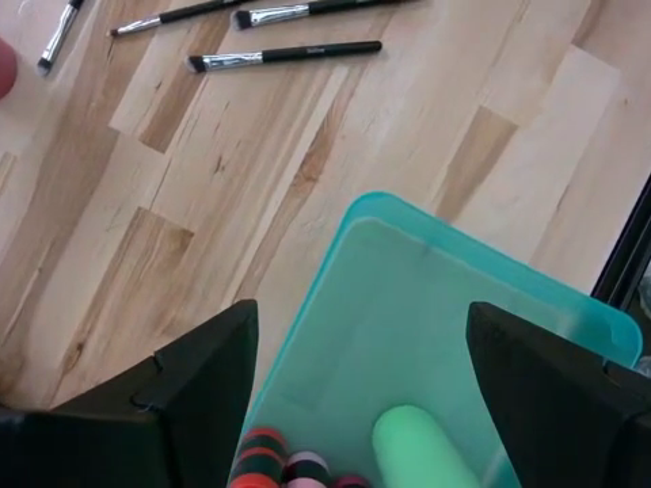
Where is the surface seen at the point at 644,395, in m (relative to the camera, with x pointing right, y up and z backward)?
(0.045, -0.021, -0.062)

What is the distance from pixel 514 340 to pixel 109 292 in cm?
29.2

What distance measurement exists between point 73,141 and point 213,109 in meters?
0.100

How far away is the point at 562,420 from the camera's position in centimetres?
6.8

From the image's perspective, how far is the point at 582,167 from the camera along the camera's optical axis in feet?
1.039

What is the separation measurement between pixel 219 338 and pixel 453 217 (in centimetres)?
26.0

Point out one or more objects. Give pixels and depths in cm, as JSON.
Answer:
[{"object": "bin", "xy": [480, 258], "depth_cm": 31.3}, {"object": "green bottle", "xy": [425, 448], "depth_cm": 25.1}]

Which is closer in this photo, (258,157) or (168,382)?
(168,382)

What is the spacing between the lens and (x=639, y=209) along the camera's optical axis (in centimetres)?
31.8

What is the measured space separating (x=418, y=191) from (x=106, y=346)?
24.6 cm

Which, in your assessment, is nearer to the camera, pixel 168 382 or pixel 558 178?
pixel 168 382

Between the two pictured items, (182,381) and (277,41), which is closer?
(182,381)

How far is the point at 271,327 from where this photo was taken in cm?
31.0

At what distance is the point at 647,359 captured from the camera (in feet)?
3.835

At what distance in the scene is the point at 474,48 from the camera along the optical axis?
31.2 centimetres

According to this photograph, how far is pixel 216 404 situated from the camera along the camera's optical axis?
77 millimetres

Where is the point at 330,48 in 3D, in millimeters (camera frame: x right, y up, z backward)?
(3, 135, -303)

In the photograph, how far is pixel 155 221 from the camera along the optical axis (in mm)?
306
